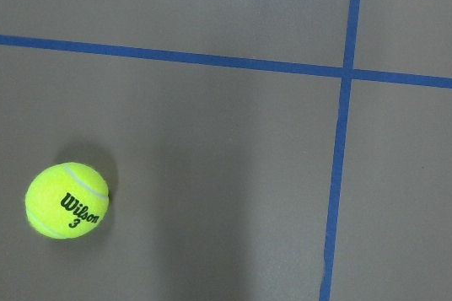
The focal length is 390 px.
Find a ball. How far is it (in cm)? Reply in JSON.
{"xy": [67, 196], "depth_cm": 33.0}
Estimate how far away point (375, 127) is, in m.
0.383
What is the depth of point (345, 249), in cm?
38.0
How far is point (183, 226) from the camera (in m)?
0.387
